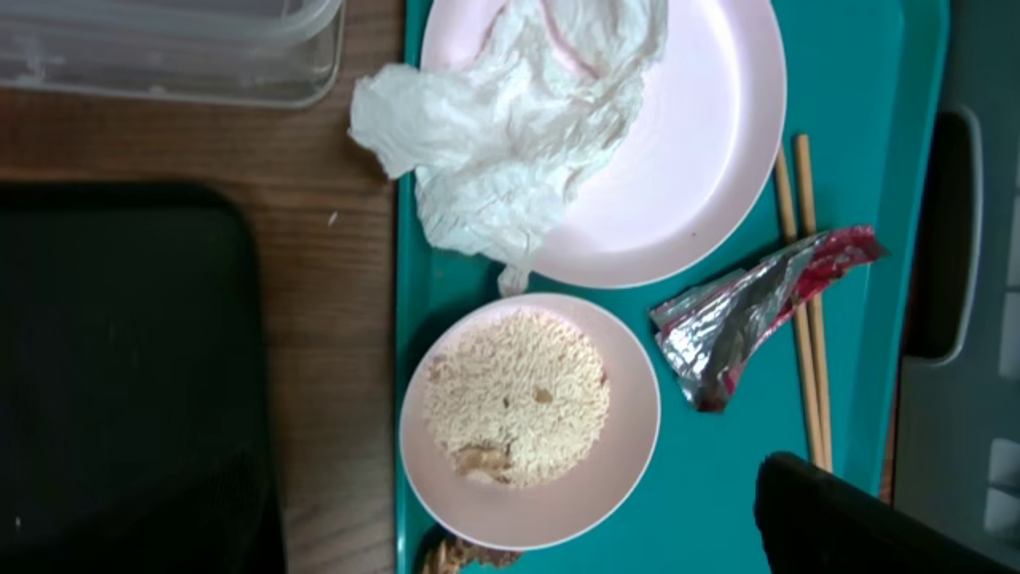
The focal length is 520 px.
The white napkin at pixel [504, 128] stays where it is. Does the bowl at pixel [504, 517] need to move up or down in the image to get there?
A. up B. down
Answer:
A
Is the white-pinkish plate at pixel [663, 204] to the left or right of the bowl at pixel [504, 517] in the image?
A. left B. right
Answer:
B
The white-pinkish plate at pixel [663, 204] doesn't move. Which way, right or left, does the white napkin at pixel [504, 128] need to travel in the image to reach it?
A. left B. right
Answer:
B
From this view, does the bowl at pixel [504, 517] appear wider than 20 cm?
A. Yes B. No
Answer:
B
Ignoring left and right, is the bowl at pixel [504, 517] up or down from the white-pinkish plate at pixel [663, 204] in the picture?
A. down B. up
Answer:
A
